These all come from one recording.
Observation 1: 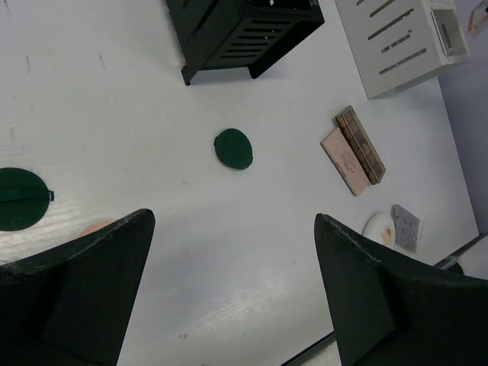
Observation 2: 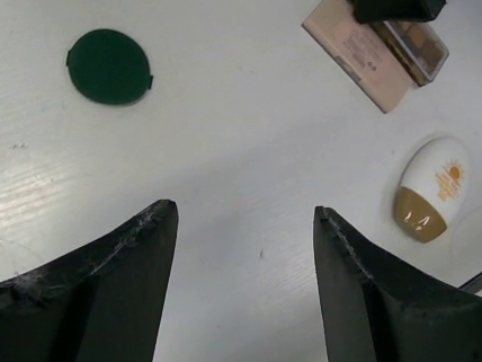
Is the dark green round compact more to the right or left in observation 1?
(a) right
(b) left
b
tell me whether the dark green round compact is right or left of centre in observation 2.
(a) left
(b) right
a
